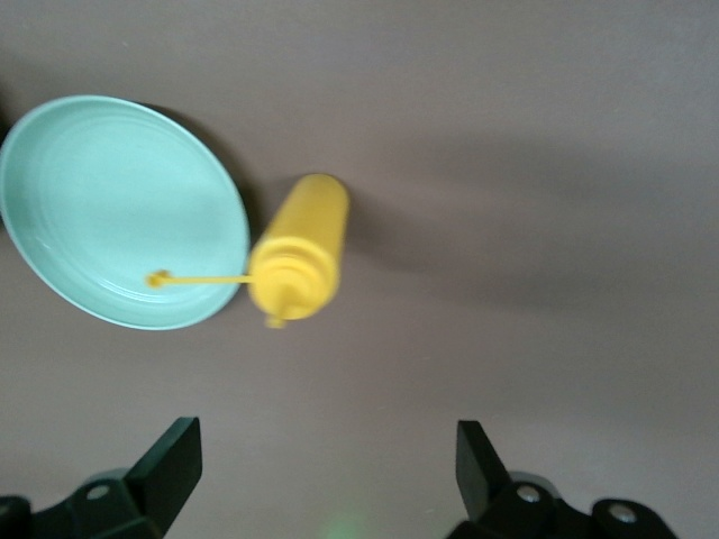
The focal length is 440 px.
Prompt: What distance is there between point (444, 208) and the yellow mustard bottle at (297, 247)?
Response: 167 mm

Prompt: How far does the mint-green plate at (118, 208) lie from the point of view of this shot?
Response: 366 mm

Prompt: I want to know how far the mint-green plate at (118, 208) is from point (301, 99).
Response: 183 mm

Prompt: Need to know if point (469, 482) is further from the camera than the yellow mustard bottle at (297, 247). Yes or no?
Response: no

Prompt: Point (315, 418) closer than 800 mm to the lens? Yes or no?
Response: yes

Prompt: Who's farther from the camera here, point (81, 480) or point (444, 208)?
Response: point (81, 480)

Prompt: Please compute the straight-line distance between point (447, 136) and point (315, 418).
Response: 318 mm

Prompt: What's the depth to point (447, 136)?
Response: 330 mm

